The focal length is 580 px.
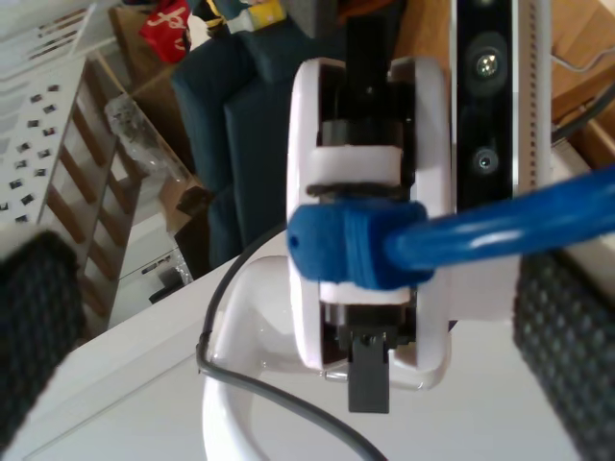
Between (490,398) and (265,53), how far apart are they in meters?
1.168

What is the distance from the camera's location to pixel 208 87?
1759 millimetres

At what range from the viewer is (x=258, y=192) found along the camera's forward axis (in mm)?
2227

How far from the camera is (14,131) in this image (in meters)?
2.464

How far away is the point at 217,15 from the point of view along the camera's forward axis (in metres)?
1.823

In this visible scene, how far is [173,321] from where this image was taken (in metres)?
1.126

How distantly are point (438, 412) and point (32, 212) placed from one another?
1.893 m

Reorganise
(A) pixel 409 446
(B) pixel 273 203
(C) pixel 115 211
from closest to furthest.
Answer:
(A) pixel 409 446, (B) pixel 273 203, (C) pixel 115 211

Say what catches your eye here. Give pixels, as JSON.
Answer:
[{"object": "cable", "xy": [479, 235]}]

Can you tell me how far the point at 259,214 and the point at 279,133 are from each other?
1.455 ft

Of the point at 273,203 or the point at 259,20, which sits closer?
the point at 259,20

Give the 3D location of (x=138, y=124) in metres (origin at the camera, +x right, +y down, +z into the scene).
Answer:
(-0.786, -0.466, 2.631)

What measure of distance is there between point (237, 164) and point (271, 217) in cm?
46.2

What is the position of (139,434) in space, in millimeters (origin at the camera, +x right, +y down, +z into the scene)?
(-305, 360, 1028)

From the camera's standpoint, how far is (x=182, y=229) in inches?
128.17

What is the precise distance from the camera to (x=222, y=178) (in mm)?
2121

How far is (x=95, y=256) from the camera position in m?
3.109

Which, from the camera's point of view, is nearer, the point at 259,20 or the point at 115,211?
the point at 259,20
